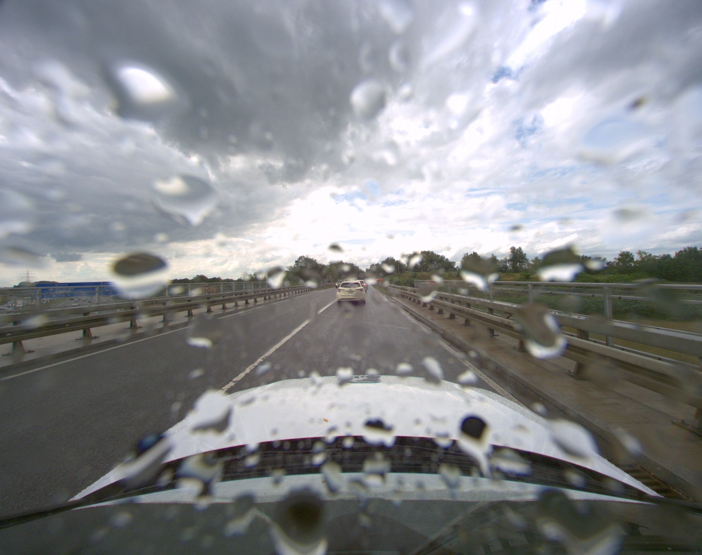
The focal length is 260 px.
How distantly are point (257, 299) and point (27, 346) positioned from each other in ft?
47.6

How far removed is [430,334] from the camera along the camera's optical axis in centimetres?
687

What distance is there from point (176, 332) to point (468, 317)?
326 inches

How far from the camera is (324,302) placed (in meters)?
17.8

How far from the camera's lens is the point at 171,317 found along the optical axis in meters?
10.2

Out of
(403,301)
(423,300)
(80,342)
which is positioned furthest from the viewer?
(403,301)

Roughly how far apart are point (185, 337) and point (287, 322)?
3195 millimetres

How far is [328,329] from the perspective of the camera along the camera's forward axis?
7.79 meters

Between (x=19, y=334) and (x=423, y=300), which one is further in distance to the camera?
(x=423, y=300)

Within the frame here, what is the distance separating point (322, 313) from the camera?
1163 cm

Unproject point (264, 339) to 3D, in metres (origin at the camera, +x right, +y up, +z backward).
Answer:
(-2.32, -1.59, -6.69)

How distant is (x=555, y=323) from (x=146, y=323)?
1142cm

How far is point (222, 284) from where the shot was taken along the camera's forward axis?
19.4 metres

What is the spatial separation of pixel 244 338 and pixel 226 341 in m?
0.48

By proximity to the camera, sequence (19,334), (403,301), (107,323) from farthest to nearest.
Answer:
(403,301) > (107,323) > (19,334)

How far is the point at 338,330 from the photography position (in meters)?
7.65

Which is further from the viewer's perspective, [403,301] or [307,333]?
[403,301]

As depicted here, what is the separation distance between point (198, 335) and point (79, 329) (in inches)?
98.0

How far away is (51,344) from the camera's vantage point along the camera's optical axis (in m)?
6.22

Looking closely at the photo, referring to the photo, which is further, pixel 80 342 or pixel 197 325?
pixel 197 325

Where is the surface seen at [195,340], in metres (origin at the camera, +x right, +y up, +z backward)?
(-4.07, -1.61, -6.64)

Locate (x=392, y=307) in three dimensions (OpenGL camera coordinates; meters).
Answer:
(1.89, -1.60, -13.55)

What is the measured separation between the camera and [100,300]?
1032 centimetres
